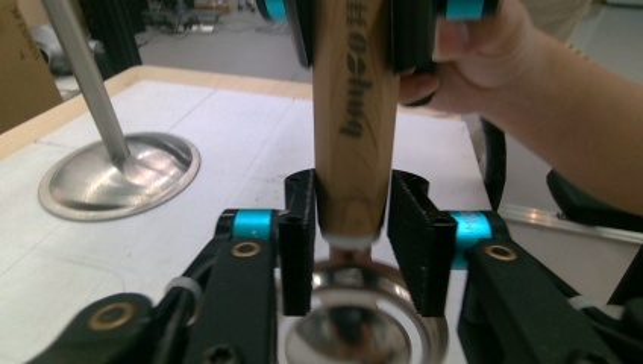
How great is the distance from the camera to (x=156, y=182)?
12.71 inches

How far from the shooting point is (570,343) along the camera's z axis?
45 millimetres

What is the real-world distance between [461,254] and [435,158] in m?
0.33

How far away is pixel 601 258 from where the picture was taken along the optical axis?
3.588ft

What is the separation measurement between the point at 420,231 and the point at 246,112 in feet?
1.35

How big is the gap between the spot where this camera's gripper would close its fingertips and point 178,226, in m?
0.22

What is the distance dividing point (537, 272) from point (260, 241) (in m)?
0.05

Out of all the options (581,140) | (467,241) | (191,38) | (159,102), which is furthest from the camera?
(191,38)

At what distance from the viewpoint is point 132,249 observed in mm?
264

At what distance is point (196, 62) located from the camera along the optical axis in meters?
2.33

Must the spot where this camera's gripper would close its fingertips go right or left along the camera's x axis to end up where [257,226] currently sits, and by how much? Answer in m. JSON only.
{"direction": "left", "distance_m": 0.024}

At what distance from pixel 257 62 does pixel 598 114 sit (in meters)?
2.39

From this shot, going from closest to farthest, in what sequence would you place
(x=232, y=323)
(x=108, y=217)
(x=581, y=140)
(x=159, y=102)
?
(x=232, y=323), (x=581, y=140), (x=108, y=217), (x=159, y=102)

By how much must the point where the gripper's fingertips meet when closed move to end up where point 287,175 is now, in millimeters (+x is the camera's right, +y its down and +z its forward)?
(-46, -15, 236)

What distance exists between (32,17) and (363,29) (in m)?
2.51

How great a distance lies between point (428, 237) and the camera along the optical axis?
6.9 centimetres

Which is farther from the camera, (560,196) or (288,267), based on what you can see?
(560,196)

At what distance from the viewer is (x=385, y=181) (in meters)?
0.09

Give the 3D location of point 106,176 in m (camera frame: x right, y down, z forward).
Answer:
(-0.213, -0.005, 0.324)

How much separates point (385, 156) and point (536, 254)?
4.169ft

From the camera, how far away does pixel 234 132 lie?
1.344 feet

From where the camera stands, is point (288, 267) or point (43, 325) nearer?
point (288, 267)

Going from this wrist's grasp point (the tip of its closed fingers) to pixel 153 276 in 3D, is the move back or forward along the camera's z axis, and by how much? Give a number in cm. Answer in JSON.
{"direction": "forward", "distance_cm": 13.1}

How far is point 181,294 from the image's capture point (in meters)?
0.06

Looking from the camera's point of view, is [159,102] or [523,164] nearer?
[159,102]

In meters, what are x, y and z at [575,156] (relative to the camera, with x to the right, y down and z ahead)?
(0.190, -0.019, 0.244)

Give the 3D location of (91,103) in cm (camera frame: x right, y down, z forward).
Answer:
(-20.2, -6.9, 28.6)
